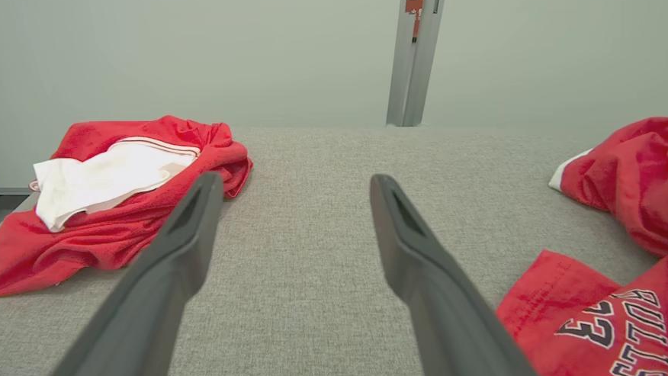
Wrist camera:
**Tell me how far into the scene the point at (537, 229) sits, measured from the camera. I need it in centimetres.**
~31.8 cm.

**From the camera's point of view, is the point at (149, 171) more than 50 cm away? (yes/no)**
No.

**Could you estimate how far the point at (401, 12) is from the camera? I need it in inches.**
~27.2 in.

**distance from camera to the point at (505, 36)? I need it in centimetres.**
~73.1 cm.

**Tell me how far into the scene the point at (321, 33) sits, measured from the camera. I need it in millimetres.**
~694 mm.

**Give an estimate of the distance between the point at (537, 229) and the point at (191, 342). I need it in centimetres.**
~27.1 cm.

